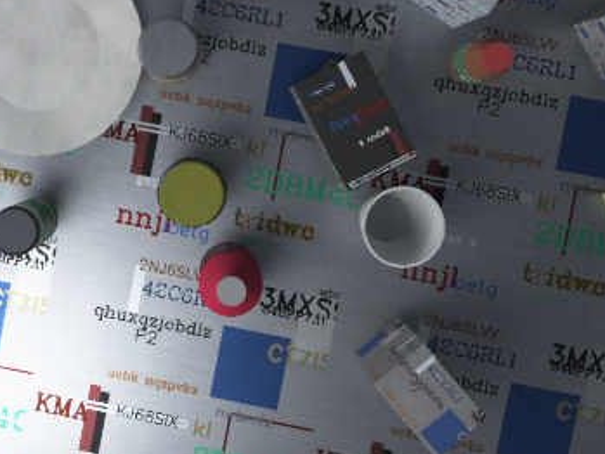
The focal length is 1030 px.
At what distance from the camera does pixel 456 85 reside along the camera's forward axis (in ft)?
3.978

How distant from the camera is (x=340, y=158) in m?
1.143

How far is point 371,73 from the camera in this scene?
1.138 m

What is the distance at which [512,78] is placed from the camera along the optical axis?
121.7 centimetres

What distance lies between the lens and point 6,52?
1.159 meters

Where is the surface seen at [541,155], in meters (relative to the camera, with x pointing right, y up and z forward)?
(0.268, 0.083, 1.228)

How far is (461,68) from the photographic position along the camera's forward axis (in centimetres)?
115.7

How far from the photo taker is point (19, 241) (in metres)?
1.053

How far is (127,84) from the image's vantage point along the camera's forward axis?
116.2 centimetres

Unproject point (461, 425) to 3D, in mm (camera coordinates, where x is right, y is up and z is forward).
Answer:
(156, -197, 1081)

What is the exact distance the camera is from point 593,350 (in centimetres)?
125.4
